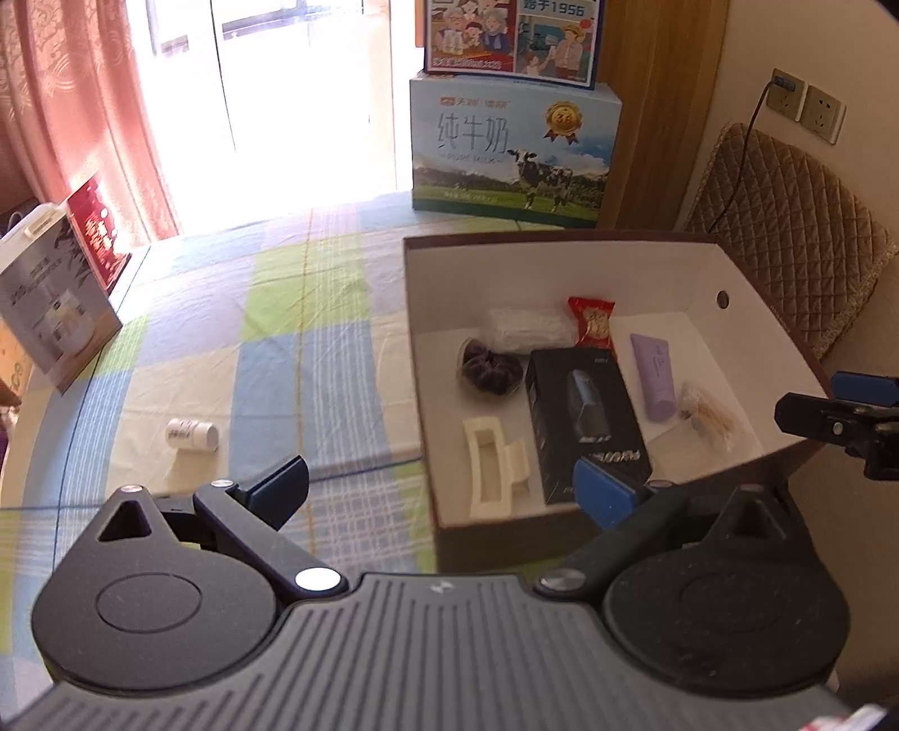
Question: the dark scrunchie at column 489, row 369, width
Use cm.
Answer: 5.4 cm.

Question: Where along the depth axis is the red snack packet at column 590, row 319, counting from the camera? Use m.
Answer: 0.394 m.

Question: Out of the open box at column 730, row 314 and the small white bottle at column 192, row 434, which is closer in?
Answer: The small white bottle.

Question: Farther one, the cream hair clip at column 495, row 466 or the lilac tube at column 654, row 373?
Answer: The lilac tube.

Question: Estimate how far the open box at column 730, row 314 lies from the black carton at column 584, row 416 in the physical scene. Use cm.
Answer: 22.5 cm.

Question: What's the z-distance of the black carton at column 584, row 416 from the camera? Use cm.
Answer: 30.6 cm.

